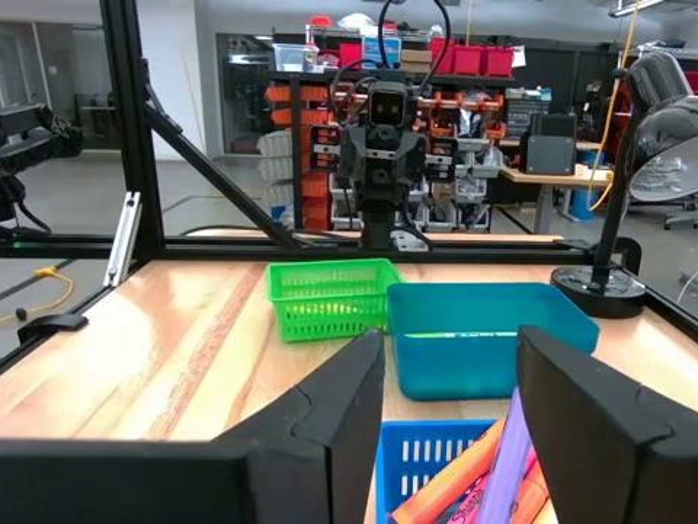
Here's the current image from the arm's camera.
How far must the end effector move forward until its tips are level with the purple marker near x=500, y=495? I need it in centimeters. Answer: 9.7 cm
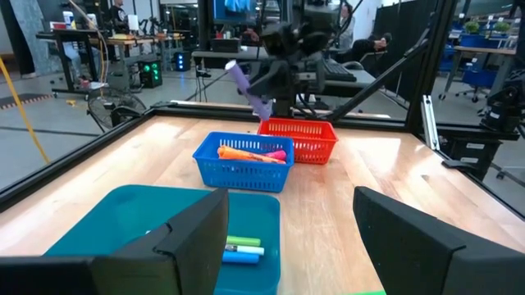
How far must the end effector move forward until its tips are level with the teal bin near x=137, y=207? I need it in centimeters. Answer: 16.5 cm
